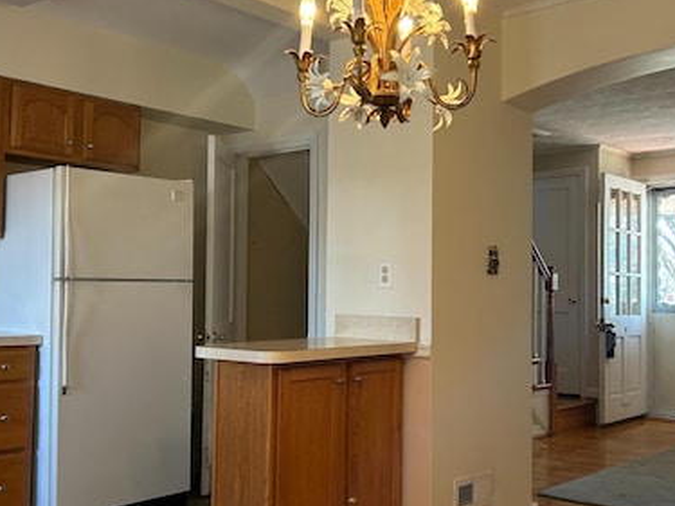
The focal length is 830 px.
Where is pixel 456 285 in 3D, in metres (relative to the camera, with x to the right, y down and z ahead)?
(0.52, 0.14, 3.62)

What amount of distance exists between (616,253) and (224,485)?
5312 mm

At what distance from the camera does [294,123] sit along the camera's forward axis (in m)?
4.81

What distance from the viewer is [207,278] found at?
4.58 metres

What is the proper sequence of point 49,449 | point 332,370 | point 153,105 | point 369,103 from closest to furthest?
point 369,103
point 332,370
point 49,449
point 153,105

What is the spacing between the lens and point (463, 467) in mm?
3647

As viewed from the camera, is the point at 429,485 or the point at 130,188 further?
the point at 130,188

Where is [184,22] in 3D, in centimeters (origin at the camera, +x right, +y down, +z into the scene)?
(-77, -117, 426)

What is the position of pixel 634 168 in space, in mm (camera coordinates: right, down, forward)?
(2903, -827, 7962)

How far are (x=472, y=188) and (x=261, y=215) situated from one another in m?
2.06

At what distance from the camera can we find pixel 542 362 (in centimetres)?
679

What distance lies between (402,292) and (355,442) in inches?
26.8

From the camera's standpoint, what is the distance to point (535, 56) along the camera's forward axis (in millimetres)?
3804

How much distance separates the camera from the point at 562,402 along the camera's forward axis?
23.8ft

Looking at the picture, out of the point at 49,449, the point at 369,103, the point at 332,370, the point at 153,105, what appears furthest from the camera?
the point at 153,105

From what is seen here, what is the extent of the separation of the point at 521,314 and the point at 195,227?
214 cm

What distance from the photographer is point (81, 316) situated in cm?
388

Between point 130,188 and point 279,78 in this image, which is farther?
point 279,78

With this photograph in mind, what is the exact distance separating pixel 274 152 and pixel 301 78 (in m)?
2.73

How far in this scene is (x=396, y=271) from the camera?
11.8 ft

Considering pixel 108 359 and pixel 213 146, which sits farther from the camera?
pixel 213 146

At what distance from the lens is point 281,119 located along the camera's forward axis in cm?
490

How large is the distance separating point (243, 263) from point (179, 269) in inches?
25.6
